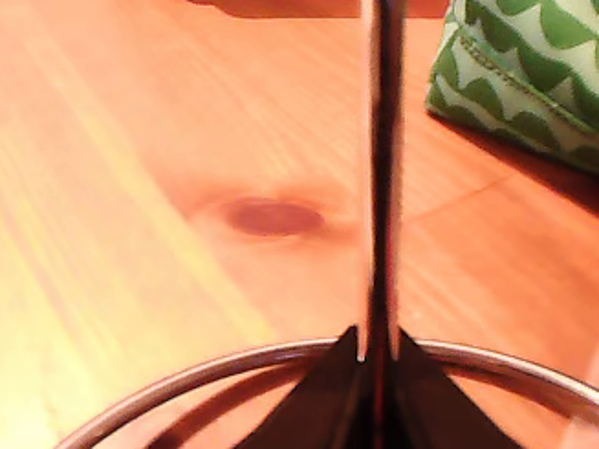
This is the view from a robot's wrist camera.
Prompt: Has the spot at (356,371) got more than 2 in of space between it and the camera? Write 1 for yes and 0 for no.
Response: 1

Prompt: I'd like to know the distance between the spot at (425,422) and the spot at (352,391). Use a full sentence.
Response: The spot at (352,391) lies at a distance from the spot at (425,422) of about 0.5 in.

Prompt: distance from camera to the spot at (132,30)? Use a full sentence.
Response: Measured from the camera, the spot at (132,30) is 13.7 in away.

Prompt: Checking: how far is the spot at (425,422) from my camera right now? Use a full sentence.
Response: From the lens, the spot at (425,422) is about 3.8 in away.

